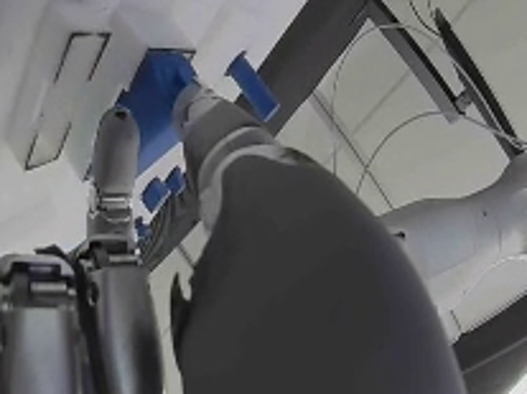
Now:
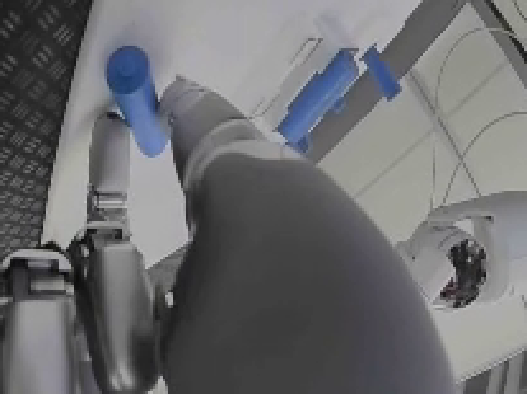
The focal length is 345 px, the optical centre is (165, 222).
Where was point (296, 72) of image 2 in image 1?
[83, 100]
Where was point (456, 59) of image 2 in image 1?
[357, 75]
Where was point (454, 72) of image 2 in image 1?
[356, 87]
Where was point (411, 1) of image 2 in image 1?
[289, 0]
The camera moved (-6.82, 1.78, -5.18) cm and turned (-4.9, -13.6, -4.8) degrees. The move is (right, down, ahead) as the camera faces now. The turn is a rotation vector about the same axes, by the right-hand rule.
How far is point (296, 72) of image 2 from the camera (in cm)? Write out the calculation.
Same point in image 1: (83, 100)
Lens distortion: too large to triangulate
Depth by eye ~ 17.1 cm
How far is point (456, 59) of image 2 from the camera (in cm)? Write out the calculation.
Same point in image 1: (357, 75)
Lens distortion: too large to triangulate
Depth by eye ~ 123.3 cm
